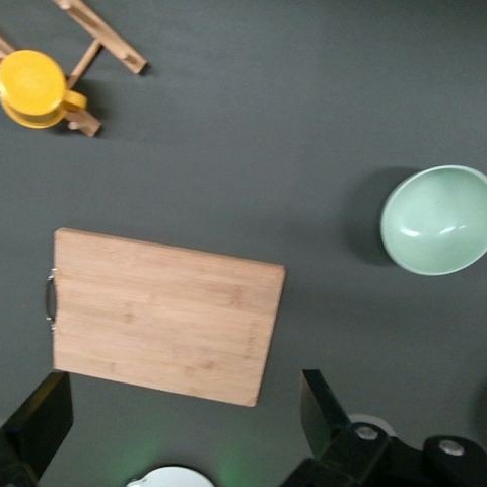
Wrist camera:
**Question:** The wooden cutting board — how wide is it in reality? In inches, please. Roughly is fine. Write numbers in words.
**Answer:** Thirteen inches.

**Question:** What depth does the camera see the wooden cutting board at? In inches, please. Roughly is fine. Write numbers in words.
**Answer:** Twenty-three inches.

